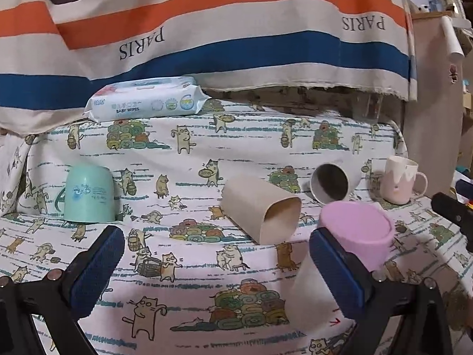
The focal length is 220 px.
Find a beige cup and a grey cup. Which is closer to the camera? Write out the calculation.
Beige cup: pixel (261, 211), depth ≈ 25.2 cm
Grey cup: pixel (332, 183), depth ≈ 41.6 cm
Depths: 25.2 < 41.6
Closer to the camera: beige cup
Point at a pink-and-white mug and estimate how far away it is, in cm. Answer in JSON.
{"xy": [400, 184], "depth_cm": 33.8}
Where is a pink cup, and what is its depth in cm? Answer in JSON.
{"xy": [355, 233], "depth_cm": 12.0}
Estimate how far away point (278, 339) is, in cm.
13.8
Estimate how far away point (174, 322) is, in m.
0.16
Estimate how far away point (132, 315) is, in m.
0.16
